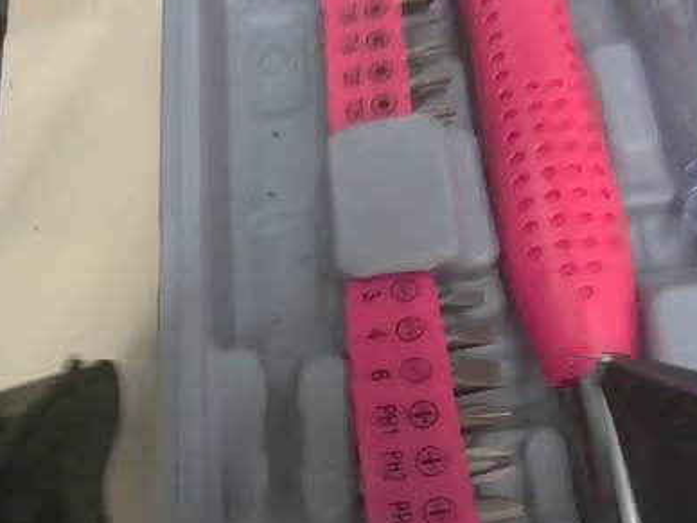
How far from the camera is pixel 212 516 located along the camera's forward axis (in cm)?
10.7

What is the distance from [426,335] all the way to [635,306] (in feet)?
0.118

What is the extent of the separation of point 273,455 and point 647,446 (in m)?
0.060

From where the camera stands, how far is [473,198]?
5.26 inches

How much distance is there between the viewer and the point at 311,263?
0.139 metres

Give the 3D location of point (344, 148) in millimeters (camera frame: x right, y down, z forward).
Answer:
(-1, -21, 133)

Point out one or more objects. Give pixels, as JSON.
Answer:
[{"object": "clear-handled screwdriver", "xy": [690, 105]}]

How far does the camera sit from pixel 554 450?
11.7 cm

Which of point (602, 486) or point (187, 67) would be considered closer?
point (602, 486)

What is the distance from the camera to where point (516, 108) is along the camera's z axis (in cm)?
13.6

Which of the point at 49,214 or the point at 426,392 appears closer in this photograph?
the point at 426,392

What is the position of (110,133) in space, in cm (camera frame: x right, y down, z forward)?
(-5.5, -2.9, 16.3)

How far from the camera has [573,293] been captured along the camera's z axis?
0.396 ft

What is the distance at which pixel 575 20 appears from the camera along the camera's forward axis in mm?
158

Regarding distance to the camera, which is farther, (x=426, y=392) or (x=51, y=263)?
(x=51, y=263)

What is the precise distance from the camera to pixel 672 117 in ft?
0.472
